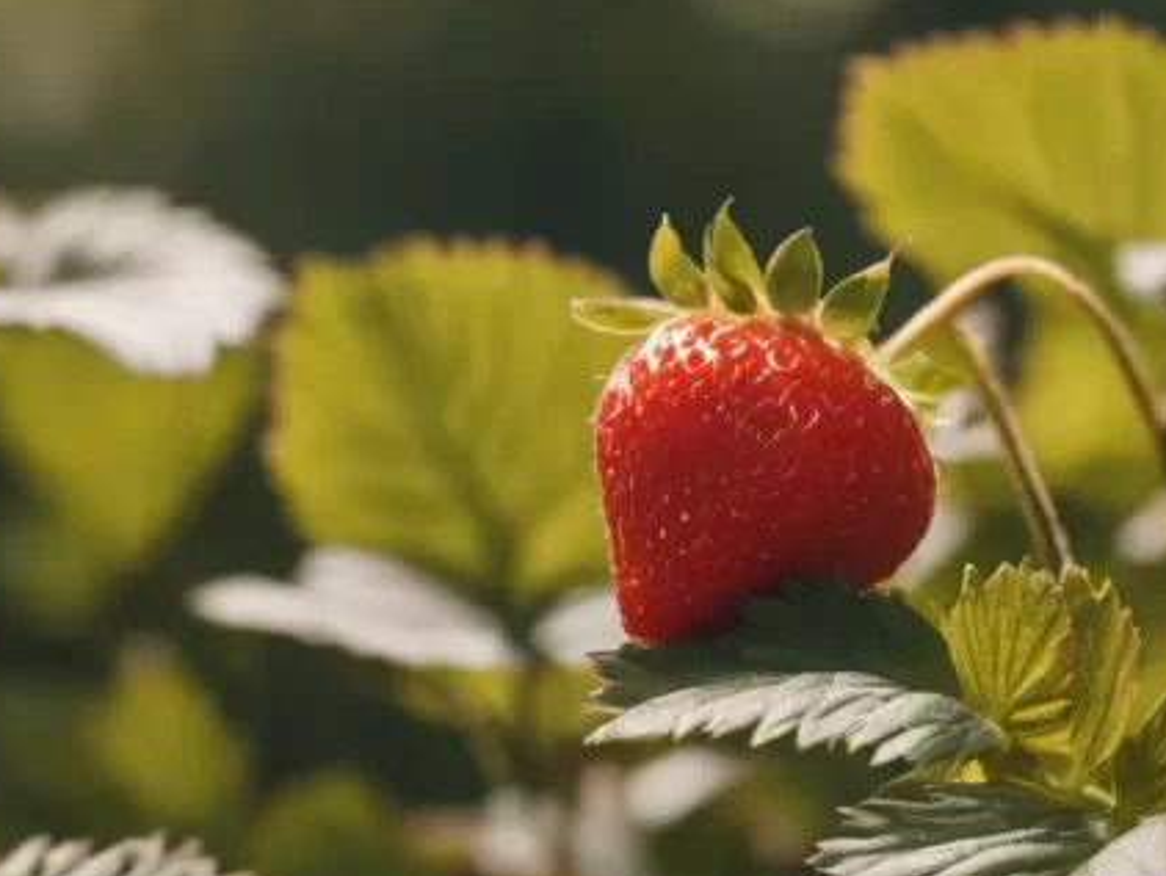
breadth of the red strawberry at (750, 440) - 3 cm
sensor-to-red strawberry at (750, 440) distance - 26 cm
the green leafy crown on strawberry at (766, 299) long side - 3 cm
